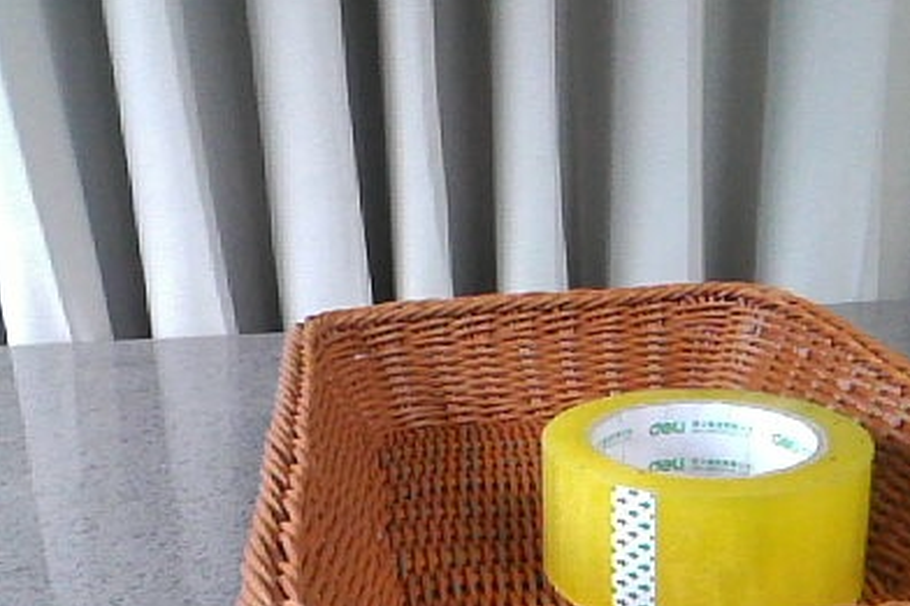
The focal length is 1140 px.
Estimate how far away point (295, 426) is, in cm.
39.3
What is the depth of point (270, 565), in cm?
29.0
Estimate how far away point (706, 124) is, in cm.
74.5
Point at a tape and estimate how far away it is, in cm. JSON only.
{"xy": [695, 505], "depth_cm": 33.6}
